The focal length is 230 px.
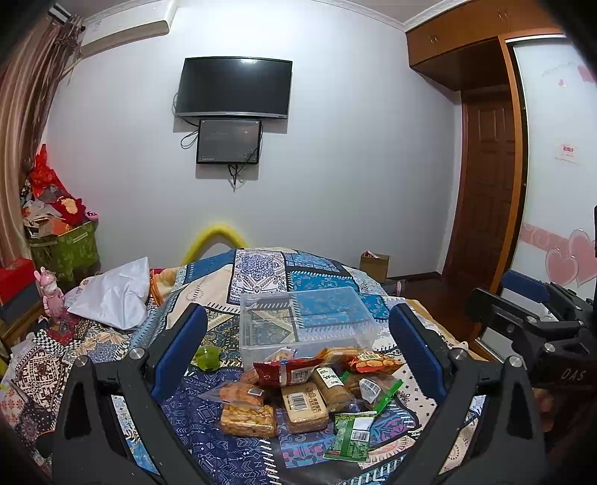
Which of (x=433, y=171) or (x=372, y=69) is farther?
(x=433, y=171)

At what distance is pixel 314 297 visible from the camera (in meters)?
0.552

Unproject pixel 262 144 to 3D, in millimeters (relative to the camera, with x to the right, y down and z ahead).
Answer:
(-239, -623, 1379)

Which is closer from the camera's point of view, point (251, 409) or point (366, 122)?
point (251, 409)

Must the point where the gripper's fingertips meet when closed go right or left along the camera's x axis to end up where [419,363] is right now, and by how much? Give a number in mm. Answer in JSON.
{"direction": "right", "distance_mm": 51}

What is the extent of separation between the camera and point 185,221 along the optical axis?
1.396 meters

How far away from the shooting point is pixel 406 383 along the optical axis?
0.306 m

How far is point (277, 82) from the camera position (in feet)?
3.940

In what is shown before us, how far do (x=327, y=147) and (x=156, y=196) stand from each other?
1.213m

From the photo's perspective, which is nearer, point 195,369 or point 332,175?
point 195,369

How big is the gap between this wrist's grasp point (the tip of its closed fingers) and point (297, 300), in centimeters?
46.5

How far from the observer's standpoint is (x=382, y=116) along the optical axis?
151.2 cm

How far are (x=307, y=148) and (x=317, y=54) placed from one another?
76.1cm

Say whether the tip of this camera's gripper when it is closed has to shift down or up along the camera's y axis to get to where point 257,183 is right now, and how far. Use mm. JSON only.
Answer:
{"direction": "up", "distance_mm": 409}

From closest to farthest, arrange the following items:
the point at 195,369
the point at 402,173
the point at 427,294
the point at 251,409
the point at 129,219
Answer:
the point at 251,409 < the point at 195,369 < the point at 129,219 < the point at 402,173 < the point at 427,294

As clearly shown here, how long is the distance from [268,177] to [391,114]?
43.70 inches

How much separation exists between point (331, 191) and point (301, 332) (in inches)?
49.97

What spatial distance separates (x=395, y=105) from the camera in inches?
59.38

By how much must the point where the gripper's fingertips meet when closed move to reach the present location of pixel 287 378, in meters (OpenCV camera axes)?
(-0.016, 0.150, 0.138)

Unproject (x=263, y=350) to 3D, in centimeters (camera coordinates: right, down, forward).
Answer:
(-5.8, 17.9, 34.2)

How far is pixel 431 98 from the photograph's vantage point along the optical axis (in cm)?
155.7

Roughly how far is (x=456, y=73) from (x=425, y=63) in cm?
31.3

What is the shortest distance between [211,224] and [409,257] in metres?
1.721

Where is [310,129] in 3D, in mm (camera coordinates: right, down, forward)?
(76, -753, 1423)

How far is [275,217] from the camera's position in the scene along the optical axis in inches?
60.99

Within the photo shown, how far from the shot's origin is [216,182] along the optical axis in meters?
1.379

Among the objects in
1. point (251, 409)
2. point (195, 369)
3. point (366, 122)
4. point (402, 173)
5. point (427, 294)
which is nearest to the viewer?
point (251, 409)
